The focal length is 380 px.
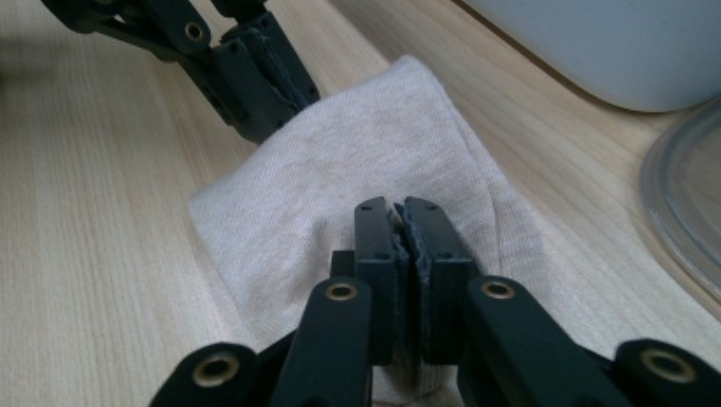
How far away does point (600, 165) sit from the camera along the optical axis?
12.8 cm

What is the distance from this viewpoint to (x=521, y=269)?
0.10m

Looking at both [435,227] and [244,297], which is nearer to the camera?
[435,227]

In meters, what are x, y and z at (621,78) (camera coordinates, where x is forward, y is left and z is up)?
(0.122, -0.084, 0.041)

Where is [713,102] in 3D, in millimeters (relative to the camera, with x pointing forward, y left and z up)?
(122, -115, 33)

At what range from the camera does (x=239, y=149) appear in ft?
0.50

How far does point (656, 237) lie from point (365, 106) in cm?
9.5

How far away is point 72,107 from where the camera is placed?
0.18m

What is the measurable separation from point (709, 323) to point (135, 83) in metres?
0.23

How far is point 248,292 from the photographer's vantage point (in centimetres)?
10.1

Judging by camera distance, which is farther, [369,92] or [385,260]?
[369,92]

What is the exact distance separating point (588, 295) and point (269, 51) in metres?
0.12

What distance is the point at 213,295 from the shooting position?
124 mm

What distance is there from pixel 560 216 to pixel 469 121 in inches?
1.86

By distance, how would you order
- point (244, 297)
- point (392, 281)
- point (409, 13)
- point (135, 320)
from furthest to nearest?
point (409, 13) > point (135, 320) > point (244, 297) > point (392, 281)

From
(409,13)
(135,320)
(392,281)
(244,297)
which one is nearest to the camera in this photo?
(392,281)

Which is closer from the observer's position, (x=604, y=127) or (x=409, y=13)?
(x=604, y=127)

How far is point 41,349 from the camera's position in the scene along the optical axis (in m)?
0.12

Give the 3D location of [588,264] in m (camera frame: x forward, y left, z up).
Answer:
(0.113, -0.068, -0.018)

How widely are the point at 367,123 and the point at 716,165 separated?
107 mm

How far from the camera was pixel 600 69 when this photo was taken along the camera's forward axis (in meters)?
0.12

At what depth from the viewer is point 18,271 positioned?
0.14 meters

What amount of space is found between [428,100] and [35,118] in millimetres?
188
